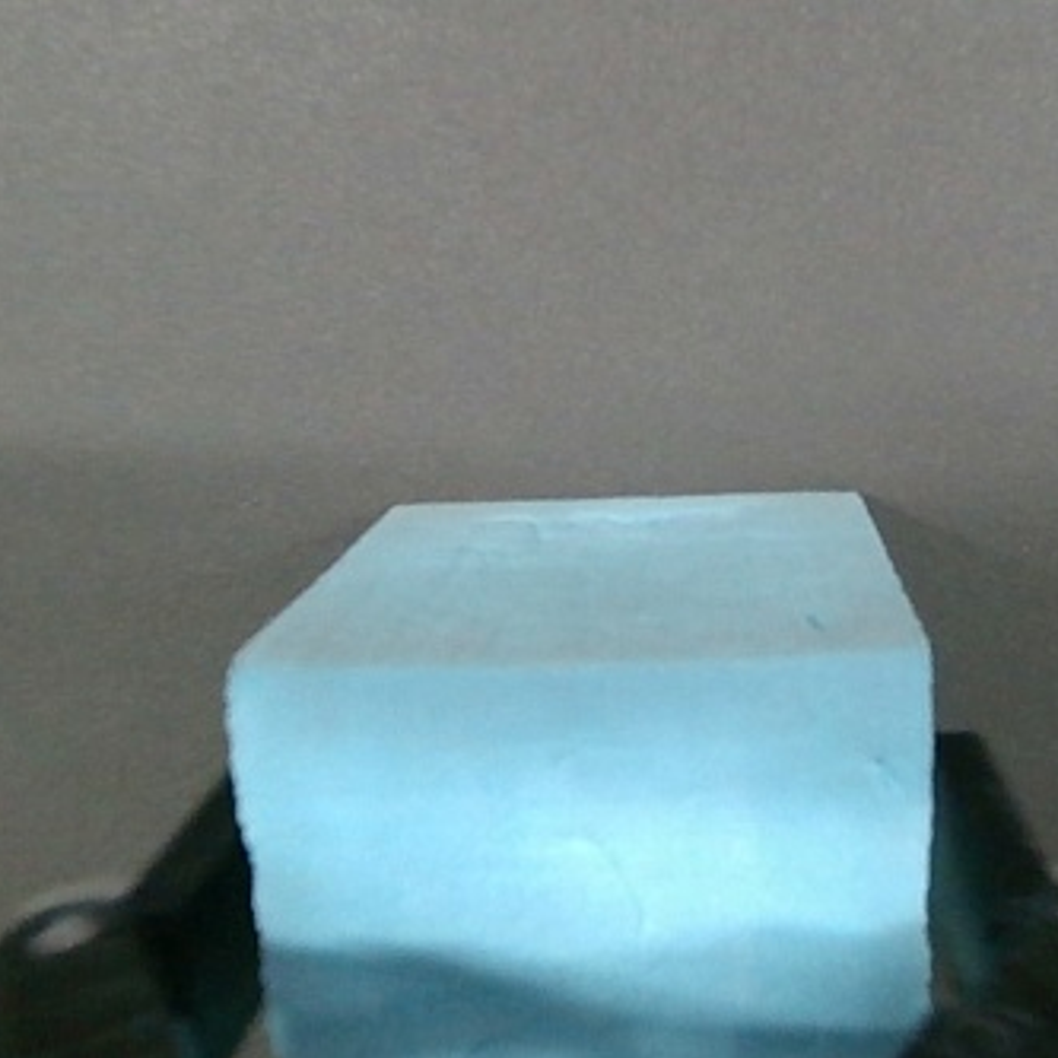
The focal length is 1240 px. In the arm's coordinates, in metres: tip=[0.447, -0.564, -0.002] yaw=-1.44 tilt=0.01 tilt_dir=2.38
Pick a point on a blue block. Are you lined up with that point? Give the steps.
Blue block: pixel (579, 783)
Spot straight below the gripper: (622, 831)
Gap right in the picture: about 0.001 m
Gap up in the picture: about 0.028 m
Picture right, in the arm's axes = (cos(yaw), sin(yaw)) = (cos(-1.44), sin(-1.44)) = (0.130, -0.991)
Picture up, in the arm's axes = (-sin(yaw), cos(yaw)) = (0.991, 0.130)
Move = gap right * picture right + gap up * picture up = 0.001 * (0.130, -0.991) + 0.028 * (0.991, 0.130) = (0.028, 0.003) m
Target = tip + move = (0.447, -0.564) + (0.028, 0.003) = (0.475, -0.561) m
Length of the move = sqrt(0.028^2 + 0.003^2) = 0.028 m
Lined up (within 0.02 m)? 0.028 >= 0.02, so no
